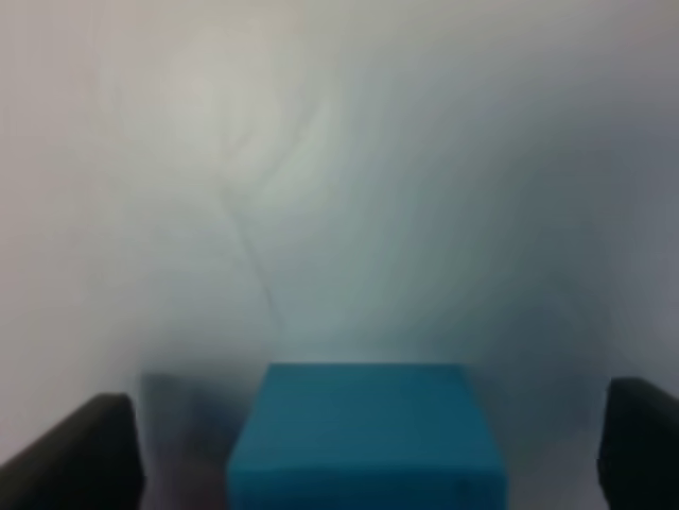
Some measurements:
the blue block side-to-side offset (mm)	1 to the right
